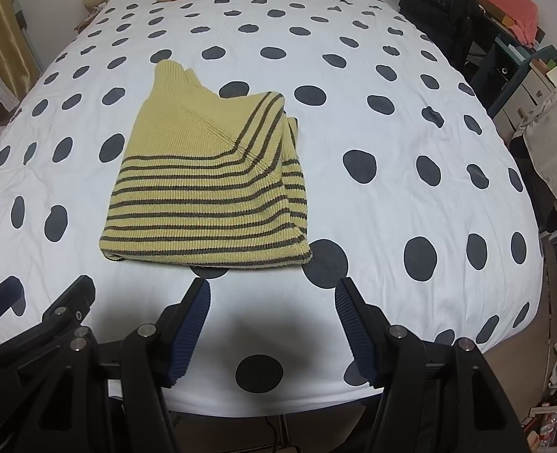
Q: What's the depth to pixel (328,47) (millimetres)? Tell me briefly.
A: The camera is 517 mm from pixel (328,47).
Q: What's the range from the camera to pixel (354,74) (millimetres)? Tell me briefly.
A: Around 469 mm.
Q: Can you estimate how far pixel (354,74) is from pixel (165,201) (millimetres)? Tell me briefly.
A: It comes to 477 mm.
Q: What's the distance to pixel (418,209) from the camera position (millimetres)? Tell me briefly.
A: It's roughly 341 mm from the lens.
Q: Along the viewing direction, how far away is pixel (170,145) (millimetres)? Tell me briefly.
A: Estimated at 345 mm.
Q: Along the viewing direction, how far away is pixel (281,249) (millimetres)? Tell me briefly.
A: About 299 mm.
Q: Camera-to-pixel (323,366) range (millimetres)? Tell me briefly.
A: 275 mm from the camera.
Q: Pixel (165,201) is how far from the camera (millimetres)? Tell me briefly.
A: Its depth is about 314 mm.
